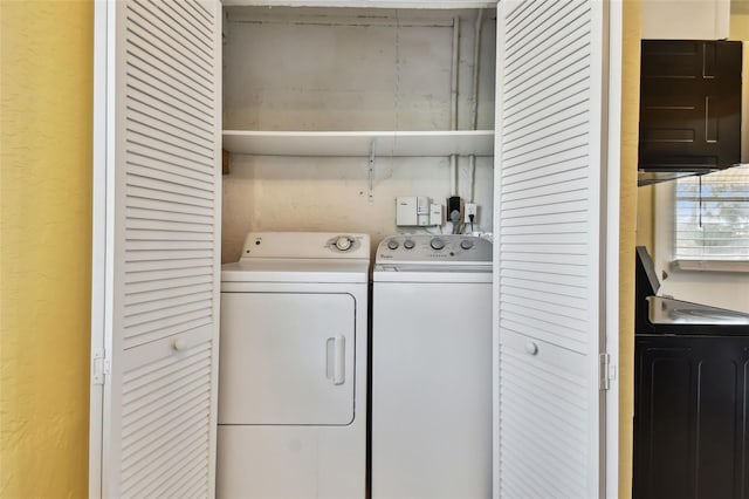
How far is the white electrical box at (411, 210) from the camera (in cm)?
208.8
